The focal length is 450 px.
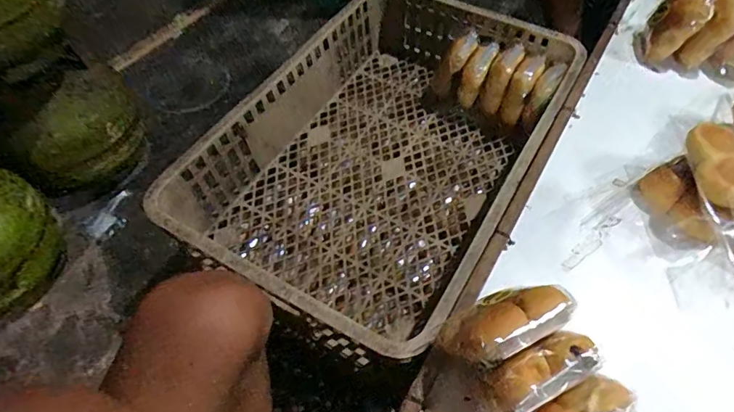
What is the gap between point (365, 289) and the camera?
66.0cm

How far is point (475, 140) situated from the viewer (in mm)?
794

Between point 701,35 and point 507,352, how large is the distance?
0.59 meters

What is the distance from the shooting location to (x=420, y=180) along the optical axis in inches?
29.87

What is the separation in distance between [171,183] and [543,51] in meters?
0.61

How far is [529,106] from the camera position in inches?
28.81

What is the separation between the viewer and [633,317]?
0.46 meters

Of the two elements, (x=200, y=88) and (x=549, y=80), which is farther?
(x=200, y=88)

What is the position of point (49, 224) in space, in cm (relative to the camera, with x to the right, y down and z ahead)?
(-53.8, 3.2, 81.4)

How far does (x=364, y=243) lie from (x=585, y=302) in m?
0.34

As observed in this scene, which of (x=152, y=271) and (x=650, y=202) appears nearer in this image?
(x=650, y=202)

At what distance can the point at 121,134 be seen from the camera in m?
0.92

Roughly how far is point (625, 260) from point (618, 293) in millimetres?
46

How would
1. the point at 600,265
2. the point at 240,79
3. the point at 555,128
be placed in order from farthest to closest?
the point at 240,79
the point at 555,128
the point at 600,265

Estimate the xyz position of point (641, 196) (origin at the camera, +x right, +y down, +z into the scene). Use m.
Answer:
(0.338, -0.012, 0.533)

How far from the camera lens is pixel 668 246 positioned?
1.646 feet

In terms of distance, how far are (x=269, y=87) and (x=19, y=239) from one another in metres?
0.47

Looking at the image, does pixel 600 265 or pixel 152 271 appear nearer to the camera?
pixel 600 265

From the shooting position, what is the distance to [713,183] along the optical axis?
0.47 meters

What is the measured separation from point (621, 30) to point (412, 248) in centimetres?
50.3

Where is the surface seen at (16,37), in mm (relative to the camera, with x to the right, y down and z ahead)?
(-505, -245, 697)

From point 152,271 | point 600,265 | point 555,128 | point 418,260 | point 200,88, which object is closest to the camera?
point 600,265

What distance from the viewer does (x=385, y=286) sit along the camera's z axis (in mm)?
657
